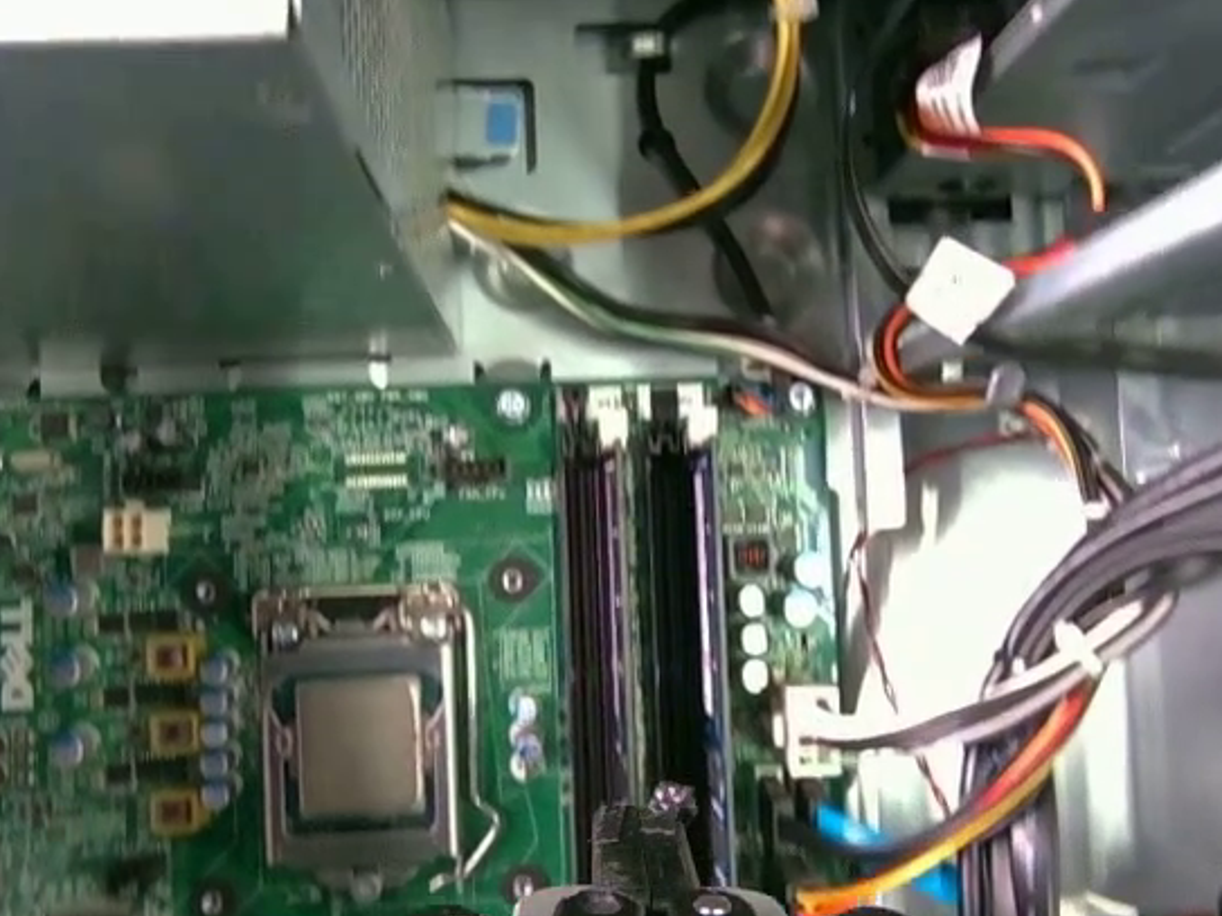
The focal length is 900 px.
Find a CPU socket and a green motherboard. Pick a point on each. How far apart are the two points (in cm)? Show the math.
CPU socket: at (358, 671), depth ≈ 21.4 cm
Green motherboard: at (235, 694), depth ≈ 21.5 cm
Offset in the image plane ≈ 3.1 cm
Depth offset = 21.5 - 21.4 = 0.1 cm
Total distance = sqrt(offset in the image plane^2 + depth offset^2) = sqrt(3.1^2 + 0.1^2) = 3.1 cm
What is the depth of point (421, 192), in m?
0.167
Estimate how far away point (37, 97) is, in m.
0.093
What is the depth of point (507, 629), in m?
0.220
